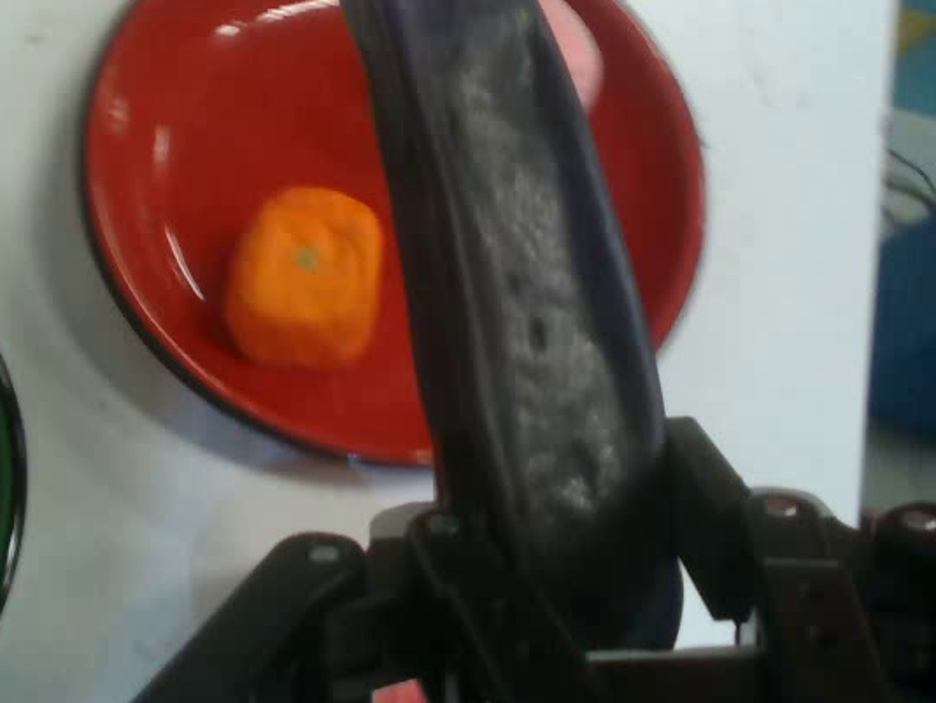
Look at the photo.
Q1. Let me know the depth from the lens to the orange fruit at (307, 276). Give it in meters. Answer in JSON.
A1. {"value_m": 0.36}

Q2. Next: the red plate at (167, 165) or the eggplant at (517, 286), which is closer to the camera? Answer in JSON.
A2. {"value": "eggplant"}

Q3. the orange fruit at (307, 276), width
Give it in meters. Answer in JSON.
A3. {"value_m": 0.05}

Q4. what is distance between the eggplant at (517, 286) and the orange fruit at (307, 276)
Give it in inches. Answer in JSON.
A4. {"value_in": 8}

